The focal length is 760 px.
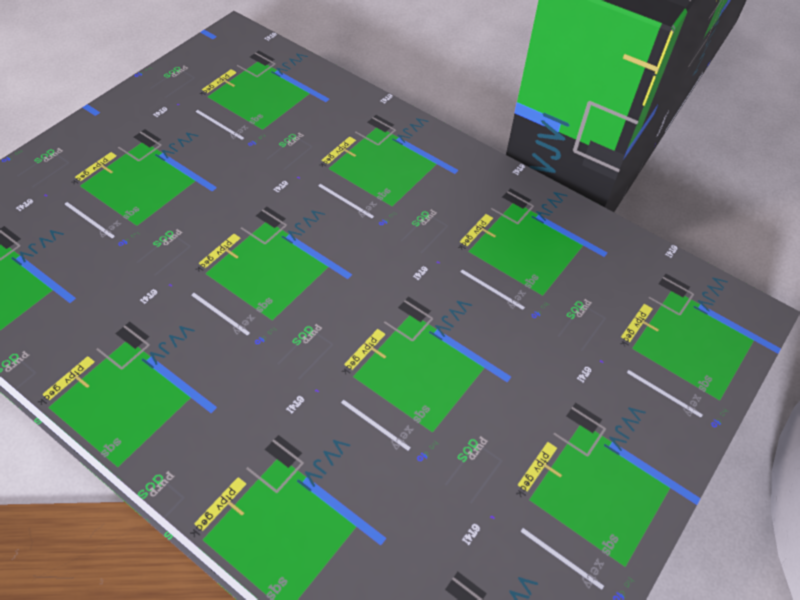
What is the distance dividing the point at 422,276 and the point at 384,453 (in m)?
0.055

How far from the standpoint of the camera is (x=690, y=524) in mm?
209

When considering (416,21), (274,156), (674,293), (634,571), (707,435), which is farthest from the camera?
(416,21)

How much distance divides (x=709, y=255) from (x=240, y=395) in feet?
0.564

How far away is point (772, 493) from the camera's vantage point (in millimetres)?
211

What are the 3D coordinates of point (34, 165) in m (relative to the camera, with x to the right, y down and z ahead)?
(-0.113, -0.042, 0.234)

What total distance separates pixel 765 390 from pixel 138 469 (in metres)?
0.185

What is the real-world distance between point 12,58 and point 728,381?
0.298 meters

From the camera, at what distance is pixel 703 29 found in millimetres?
245

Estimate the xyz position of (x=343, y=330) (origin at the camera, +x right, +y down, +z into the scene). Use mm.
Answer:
(-15, 8, 204)

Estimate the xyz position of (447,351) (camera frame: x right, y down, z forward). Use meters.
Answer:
(0.013, 0.014, 0.201)

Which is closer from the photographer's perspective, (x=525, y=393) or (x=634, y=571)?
(x=634, y=571)

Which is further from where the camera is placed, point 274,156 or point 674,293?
point 274,156

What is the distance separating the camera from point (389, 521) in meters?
0.174

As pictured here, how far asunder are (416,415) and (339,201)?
0.247 feet

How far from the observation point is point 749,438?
0.225 meters

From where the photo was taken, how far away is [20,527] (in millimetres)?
200

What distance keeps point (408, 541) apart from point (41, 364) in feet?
0.341

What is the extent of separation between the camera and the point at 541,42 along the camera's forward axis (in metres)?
0.213

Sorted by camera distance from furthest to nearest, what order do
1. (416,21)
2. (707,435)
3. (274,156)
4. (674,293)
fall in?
(416,21)
(274,156)
(674,293)
(707,435)

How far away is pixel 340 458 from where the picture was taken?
18.3cm

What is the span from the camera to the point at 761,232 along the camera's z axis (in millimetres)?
274
